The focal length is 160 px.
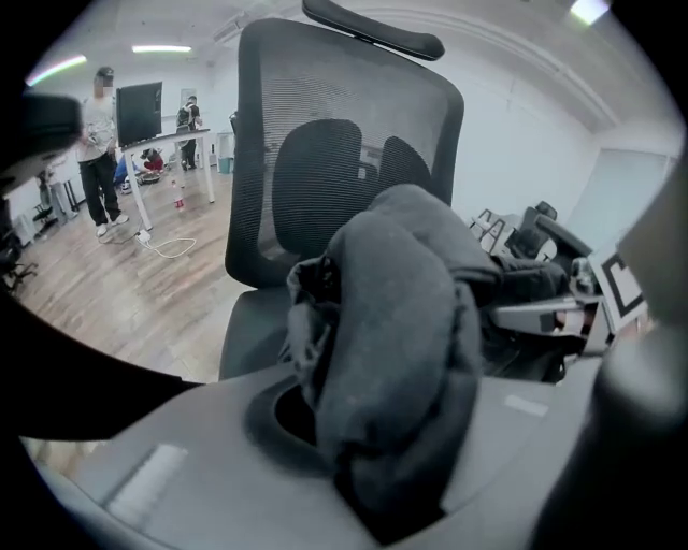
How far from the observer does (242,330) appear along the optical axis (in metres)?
0.21

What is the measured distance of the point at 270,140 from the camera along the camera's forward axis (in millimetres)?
187

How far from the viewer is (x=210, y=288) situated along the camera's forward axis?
0.72m

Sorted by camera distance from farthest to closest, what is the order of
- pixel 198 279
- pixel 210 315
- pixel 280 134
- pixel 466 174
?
pixel 466 174 > pixel 198 279 > pixel 210 315 > pixel 280 134

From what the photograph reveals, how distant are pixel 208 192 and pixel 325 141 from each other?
7.667 feet

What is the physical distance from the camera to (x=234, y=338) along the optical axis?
0.20m

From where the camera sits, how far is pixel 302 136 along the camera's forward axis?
20.2 centimetres

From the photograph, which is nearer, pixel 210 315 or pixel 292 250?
pixel 292 250

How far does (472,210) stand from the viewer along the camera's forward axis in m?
1.92

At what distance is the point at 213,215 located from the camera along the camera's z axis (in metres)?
1.21

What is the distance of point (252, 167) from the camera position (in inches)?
7.45

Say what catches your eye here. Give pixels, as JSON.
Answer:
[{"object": "bag", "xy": [398, 321]}, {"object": "person", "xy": [99, 141]}]

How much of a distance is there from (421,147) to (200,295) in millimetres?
1084

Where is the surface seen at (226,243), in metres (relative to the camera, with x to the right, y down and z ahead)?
(-0.876, -0.218, 0.994)

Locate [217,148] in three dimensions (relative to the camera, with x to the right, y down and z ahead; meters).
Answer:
(-2.357, -2.257, 2.006)

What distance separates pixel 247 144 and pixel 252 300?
0.828ft

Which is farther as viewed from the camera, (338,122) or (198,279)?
(198,279)

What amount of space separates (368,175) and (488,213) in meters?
2.59
